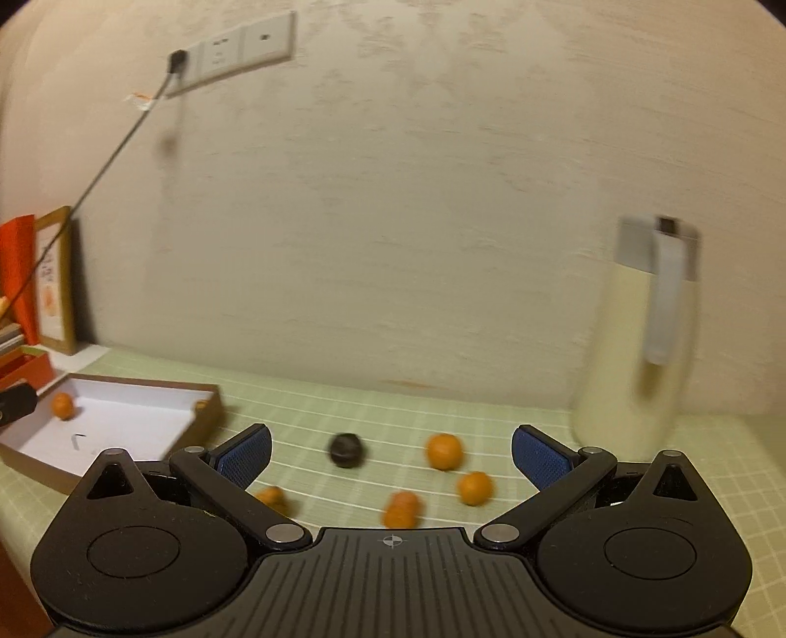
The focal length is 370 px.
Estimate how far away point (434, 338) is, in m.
0.507
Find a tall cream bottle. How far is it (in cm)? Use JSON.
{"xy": [634, 344], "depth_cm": 31.0}
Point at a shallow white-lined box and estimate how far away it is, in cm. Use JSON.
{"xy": [128, 417], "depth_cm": 42.8}
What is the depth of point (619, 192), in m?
0.375
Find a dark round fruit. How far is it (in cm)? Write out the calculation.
Position in the image: (348, 449)
Edge pixels: (327, 449), (367, 452)
Size in pixels = sqrt((367 - 327)^2 + (452 - 449)^2) = 40 px
Physical size ≈ 4.2 cm
Distance = focal length * physical size / size in pixels = 370 * 4.2 / 40 = 38.9 cm
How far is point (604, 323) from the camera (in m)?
0.349
